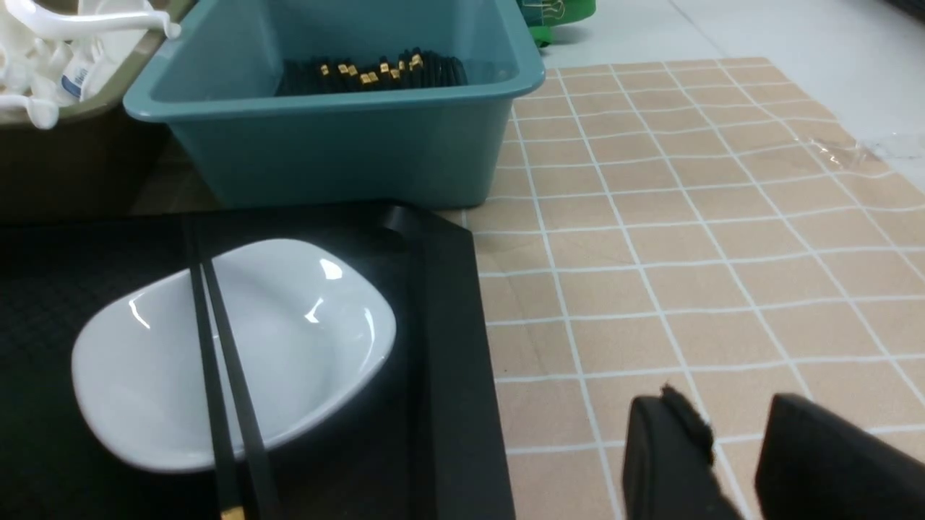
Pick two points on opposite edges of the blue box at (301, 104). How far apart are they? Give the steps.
Actual size ≈ 20.9 cm
Endpoints: (125, 104), (511, 104)
Size in the image = 511 - 125 = 386 px
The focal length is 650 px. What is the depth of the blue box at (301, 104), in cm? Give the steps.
Distance from the camera = focal length × actual size / size in the image = 650 × 20.9 / 386 = 35.2 cm
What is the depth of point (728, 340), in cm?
33.7
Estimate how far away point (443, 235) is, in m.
0.355
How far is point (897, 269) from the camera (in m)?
0.378
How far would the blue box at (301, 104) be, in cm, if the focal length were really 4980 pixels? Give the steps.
Distance from the camera = focal length × actual size / size in the image = 4980 × 20.9 / 386 = 269.6 cm
